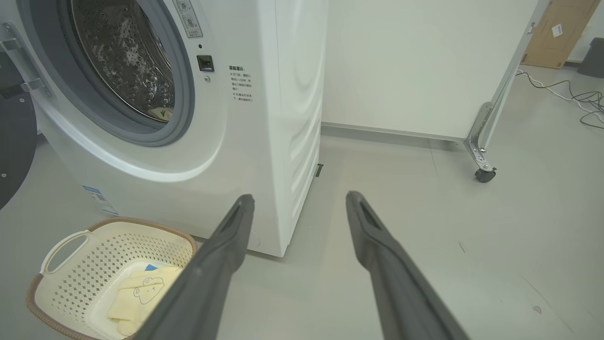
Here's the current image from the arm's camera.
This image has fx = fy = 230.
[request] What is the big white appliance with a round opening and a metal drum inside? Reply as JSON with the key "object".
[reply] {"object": "washing machine"}
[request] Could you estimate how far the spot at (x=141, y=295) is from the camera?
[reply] 48.6cm
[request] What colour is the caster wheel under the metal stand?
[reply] Black
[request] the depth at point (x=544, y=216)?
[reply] 71.2cm
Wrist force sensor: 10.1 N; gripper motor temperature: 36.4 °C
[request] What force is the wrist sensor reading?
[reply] The wrist force sensor reads 10.1 N.
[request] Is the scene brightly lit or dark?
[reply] The scene is brightly and fairly evenly lit.
